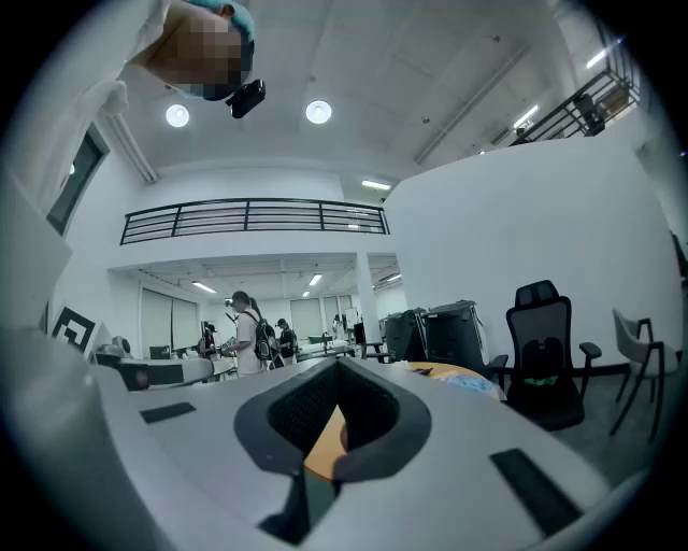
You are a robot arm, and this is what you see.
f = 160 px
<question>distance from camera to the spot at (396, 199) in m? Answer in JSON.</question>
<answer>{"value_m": 3.08}</answer>
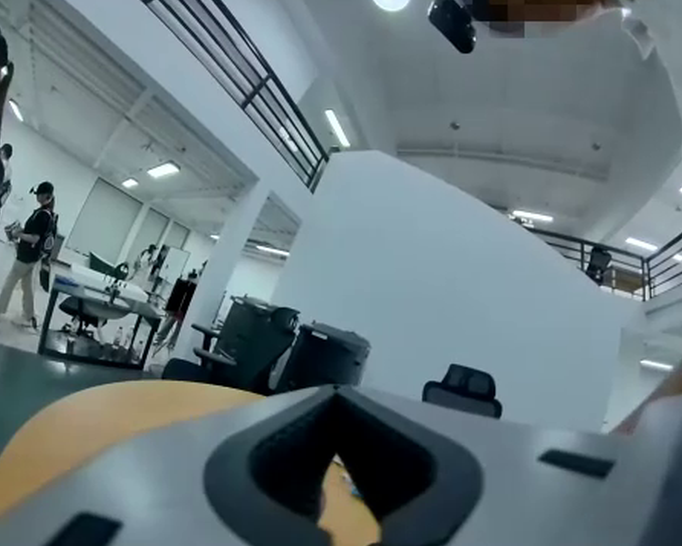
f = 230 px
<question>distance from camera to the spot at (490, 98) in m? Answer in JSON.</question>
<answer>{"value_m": 3.34}</answer>
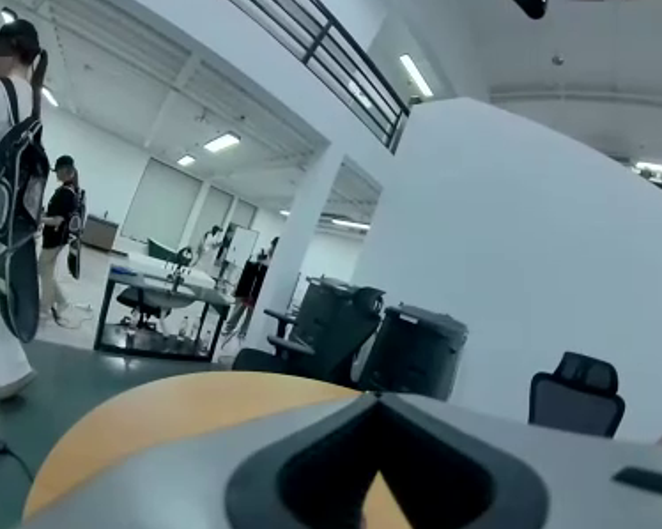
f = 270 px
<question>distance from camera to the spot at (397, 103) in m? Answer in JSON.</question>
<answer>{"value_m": 3.08}</answer>
